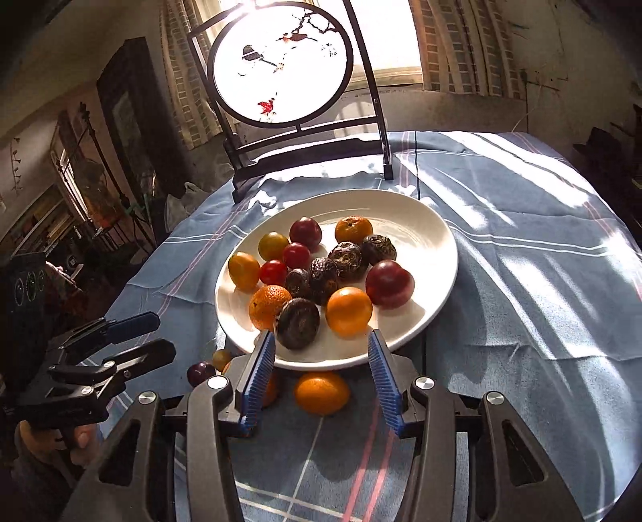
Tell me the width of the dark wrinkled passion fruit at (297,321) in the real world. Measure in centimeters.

Maybe 3 centimeters.

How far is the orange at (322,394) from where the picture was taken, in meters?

I'd say 0.15 meters.

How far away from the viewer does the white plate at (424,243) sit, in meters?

Looks like 0.25 meters.

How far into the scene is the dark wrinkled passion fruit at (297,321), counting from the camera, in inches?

Depth: 7 inches.

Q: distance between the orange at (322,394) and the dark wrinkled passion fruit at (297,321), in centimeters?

My estimate is 6 centimeters.

